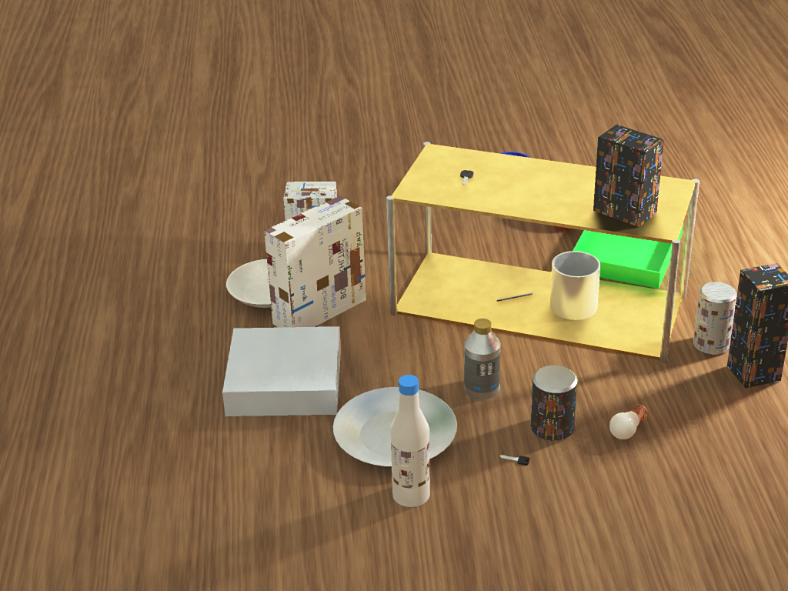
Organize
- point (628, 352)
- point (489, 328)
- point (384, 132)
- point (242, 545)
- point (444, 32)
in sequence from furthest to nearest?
1. point (444, 32)
2. point (384, 132)
3. point (628, 352)
4. point (489, 328)
5. point (242, 545)

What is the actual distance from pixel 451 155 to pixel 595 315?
40.8cm

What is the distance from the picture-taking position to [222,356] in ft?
8.26

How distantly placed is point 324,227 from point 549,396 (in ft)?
1.78

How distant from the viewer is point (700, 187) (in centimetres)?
298.9

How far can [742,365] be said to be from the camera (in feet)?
7.85

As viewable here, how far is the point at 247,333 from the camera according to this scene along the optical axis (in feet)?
8.14

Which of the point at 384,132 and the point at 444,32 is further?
the point at 444,32

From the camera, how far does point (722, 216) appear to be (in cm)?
288.4

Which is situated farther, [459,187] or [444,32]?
[444,32]

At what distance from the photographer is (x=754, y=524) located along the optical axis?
2120 millimetres

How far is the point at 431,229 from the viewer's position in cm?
275.2

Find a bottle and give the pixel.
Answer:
(482,362)

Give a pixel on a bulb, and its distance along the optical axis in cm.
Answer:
(627,422), 226.9 cm

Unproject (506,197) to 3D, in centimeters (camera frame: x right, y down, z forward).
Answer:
(20.4, -17.8, 246.5)

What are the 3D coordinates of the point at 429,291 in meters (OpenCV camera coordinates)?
(0.069, -0.008, 2.666)

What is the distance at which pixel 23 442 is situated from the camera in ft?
7.64

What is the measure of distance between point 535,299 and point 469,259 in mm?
190

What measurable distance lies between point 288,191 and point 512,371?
599 mm
